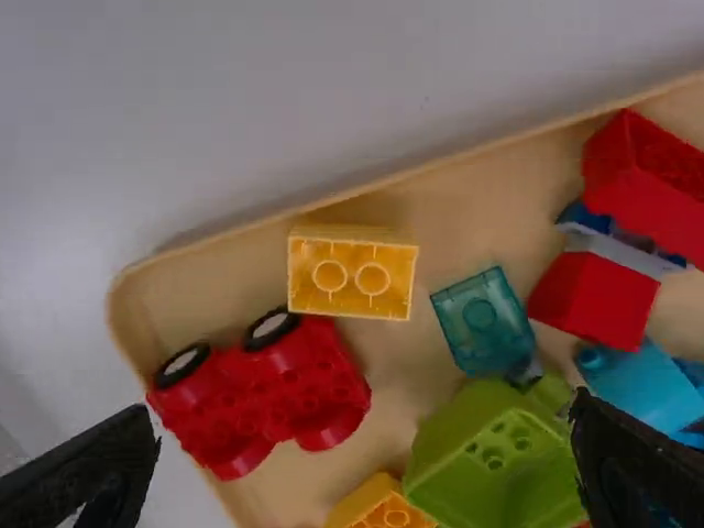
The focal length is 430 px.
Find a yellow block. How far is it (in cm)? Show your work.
Pixel: (352, 273)
Edge pixels: (287, 268), (414, 276)
Span in the image = √((414 − 287)² + (276 − 268)²) = 127 px
Real span ≈ 4.9 cm
Depth = focal length × real span ÷ span in the image = 430 × 4.9 ÷ 127 = 16.6 cm
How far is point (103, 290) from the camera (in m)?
0.203
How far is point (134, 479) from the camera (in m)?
0.086
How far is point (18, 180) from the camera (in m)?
0.185
